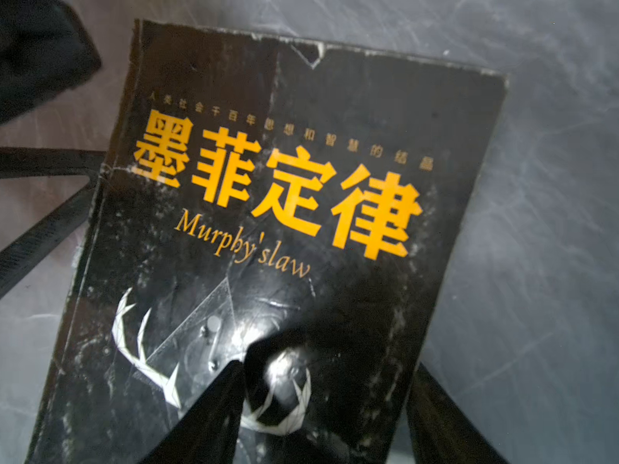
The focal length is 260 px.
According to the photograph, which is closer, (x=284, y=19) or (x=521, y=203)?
(x=521, y=203)

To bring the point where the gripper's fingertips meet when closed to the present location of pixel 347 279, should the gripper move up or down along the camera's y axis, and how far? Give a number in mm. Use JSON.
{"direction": "up", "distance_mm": 33}

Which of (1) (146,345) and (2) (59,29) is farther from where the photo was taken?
(1) (146,345)

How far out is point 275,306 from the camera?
0.313 feet

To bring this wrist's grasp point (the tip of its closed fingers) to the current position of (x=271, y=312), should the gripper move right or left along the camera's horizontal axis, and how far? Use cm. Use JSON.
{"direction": "left", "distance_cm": 1.8}

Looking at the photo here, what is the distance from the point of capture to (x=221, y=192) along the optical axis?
0.336ft

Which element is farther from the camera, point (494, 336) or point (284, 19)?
point (284, 19)

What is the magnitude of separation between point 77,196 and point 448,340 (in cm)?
16.5

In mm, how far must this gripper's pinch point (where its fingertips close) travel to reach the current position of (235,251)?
53

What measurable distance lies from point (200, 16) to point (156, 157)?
2.84 inches

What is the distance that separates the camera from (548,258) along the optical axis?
85 mm

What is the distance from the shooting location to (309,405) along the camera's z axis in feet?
0.295

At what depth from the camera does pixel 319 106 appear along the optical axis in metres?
0.091

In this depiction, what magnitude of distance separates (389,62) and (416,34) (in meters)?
0.029

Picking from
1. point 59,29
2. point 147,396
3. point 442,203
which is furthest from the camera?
point 147,396

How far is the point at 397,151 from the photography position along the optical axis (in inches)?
3.30

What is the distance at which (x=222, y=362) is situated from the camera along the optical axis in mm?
101

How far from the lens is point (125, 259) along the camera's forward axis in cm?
11.4

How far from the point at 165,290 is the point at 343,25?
0.416 feet

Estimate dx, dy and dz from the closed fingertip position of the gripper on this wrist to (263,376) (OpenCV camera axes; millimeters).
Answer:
(-21, 0, 0)

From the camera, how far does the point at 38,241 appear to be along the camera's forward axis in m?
0.114

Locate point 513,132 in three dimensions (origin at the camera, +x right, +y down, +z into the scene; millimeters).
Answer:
(74, -34, 89)

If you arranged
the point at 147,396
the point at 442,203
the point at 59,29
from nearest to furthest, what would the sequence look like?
the point at 59,29, the point at 442,203, the point at 147,396

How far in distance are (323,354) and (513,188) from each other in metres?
0.087

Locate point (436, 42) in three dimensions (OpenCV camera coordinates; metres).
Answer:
(0.050, -0.070, 0.098)

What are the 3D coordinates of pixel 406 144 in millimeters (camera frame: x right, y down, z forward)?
(32, -27, 83)
